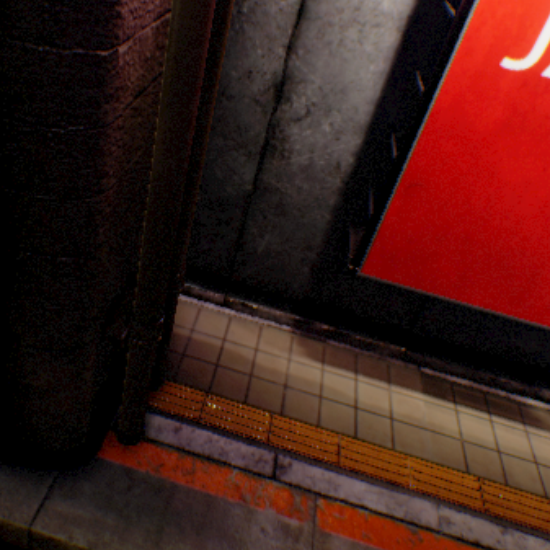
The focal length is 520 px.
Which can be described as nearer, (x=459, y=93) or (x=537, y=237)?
(x=459, y=93)

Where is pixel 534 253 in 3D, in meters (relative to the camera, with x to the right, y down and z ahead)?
(2.00, -0.20, 4.30)

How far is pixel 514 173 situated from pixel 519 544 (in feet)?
9.83

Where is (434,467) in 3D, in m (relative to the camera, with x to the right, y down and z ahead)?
(1.38, 1.65, 5.06)

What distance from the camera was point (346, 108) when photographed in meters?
4.41

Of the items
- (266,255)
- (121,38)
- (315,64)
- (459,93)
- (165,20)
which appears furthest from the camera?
(266,255)

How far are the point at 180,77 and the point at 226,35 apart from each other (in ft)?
2.02

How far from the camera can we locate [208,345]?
213 inches

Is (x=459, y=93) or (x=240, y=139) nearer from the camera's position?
(x=459, y=93)

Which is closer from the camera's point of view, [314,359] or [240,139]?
[240,139]

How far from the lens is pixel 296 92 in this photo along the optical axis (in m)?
4.37

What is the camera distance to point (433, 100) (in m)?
3.63

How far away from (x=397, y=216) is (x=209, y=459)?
252cm

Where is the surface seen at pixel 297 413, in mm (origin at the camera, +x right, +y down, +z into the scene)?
(183, 1241, 5091)

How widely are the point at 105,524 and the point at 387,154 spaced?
369cm

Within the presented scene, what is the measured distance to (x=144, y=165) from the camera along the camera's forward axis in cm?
335

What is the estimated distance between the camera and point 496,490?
507 cm

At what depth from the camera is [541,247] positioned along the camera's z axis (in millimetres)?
4256

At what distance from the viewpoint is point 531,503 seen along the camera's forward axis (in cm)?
505

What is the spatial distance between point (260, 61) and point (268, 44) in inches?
6.0

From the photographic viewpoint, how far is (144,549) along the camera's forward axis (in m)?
3.92

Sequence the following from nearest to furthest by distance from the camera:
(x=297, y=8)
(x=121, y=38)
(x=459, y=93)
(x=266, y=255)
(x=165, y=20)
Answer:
(x=121, y=38) → (x=165, y=20) → (x=459, y=93) → (x=297, y=8) → (x=266, y=255)

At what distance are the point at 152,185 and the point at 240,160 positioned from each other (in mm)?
2092
